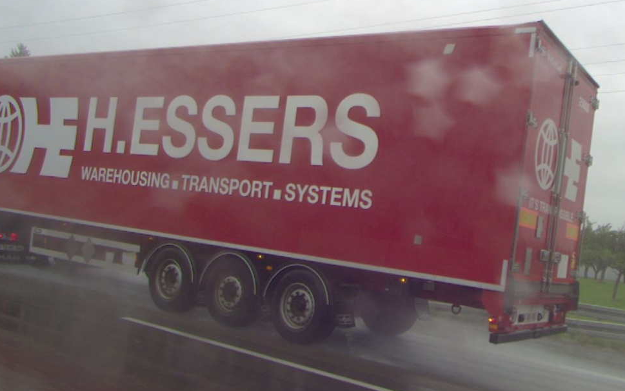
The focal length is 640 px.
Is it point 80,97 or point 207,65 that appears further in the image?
point 80,97

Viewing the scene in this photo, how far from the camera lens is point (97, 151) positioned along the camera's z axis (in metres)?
11.7

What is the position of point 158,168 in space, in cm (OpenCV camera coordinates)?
(-235, -38, 1062)

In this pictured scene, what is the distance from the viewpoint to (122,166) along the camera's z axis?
11174 mm

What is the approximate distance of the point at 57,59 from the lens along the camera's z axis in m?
12.8

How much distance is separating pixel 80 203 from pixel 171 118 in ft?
8.12

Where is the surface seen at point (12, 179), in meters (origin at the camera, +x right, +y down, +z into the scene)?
(-5.59, -0.26, 13.29)

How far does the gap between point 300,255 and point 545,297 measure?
341 centimetres

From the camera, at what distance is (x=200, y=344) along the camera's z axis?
8876mm

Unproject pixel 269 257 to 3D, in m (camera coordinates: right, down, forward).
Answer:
(-0.56, 0.82, 8.87)

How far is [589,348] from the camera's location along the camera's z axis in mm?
6163

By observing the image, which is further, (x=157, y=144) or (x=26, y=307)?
(x=26, y=307)

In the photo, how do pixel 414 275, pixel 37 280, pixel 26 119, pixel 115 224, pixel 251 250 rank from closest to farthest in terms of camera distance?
pixel 414 275 < pixel 251 250 < pixel 115 224 < pixel 37 280 < pixel 26 119

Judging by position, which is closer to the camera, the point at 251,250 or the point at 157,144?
the point at 251,250

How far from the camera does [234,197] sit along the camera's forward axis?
9.51 metres

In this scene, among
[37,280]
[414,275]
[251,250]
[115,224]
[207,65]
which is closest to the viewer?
[414,275]

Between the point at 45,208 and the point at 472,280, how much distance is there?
8.62 meters

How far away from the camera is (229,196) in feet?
31.5

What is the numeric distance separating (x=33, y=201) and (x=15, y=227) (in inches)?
27.4

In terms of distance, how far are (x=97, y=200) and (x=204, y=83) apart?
298cm

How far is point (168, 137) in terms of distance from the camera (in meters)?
10.6

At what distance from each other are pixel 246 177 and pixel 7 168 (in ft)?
20.9

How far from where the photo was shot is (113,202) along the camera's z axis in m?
11.3
